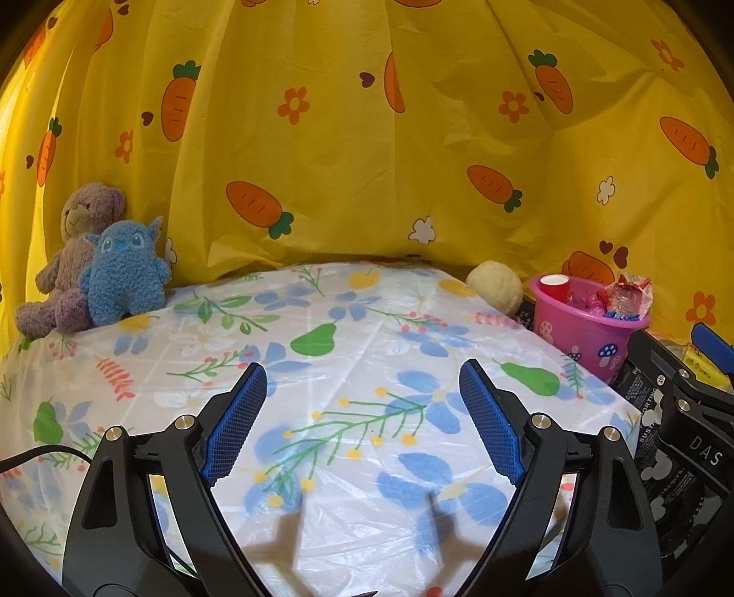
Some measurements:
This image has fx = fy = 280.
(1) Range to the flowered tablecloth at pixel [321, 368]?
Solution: 318 millimeters.
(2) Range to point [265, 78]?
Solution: 429 millimeters.
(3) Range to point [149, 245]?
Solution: 415 millimeters.
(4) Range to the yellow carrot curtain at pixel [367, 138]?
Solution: 452 millimeters.
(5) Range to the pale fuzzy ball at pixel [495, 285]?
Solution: 550 millimeters.
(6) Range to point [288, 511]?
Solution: 152 millimeters.
